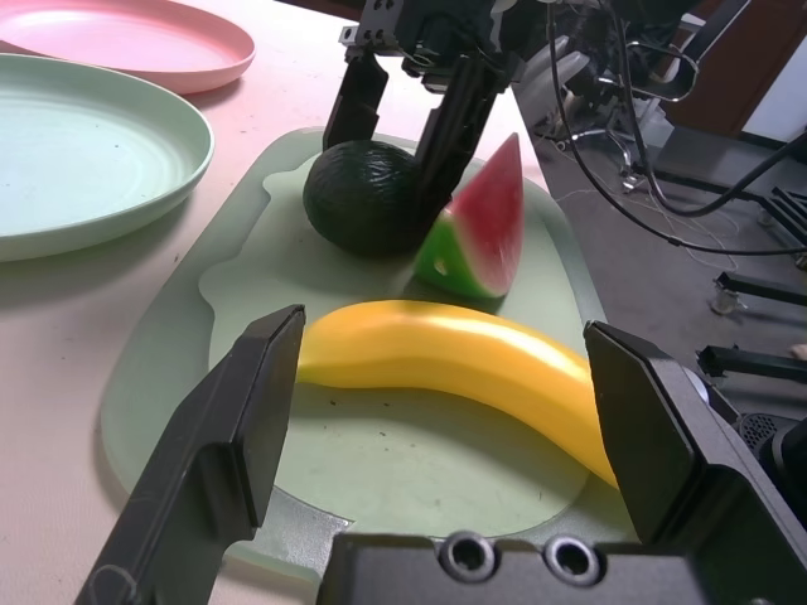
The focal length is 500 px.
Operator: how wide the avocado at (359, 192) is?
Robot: 2.3 inches
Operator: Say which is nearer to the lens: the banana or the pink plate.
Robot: the banana
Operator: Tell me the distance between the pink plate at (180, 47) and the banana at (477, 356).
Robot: 16.2 inches
